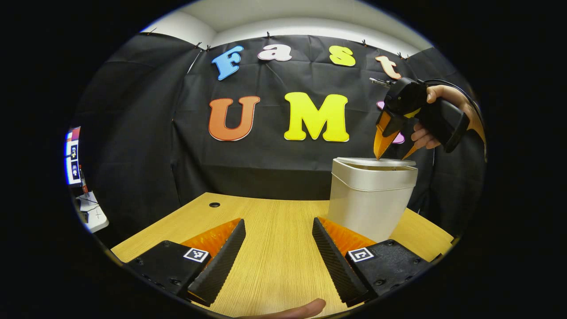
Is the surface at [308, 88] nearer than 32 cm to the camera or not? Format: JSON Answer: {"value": false}
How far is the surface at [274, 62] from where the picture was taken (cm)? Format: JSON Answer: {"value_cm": 71.5}
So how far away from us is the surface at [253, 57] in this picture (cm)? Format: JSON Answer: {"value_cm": 71.3}
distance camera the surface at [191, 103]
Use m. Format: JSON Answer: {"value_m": 0.724}
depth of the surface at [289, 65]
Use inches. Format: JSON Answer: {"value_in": 28.3}
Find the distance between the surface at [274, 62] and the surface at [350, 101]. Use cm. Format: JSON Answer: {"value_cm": 56.8}
